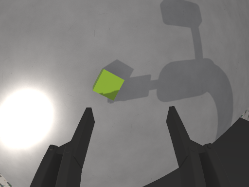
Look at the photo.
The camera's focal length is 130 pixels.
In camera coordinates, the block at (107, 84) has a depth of 14.3 centimeters.
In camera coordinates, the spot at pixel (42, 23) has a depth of 12.9 centimeters.
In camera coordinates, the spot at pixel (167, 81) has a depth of 19.1 centimeters.
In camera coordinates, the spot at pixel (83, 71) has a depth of 15.8 centimeters.
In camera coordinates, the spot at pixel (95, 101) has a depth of 17.1 centimeters.
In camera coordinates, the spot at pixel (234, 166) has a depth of 34.6 centimeters.
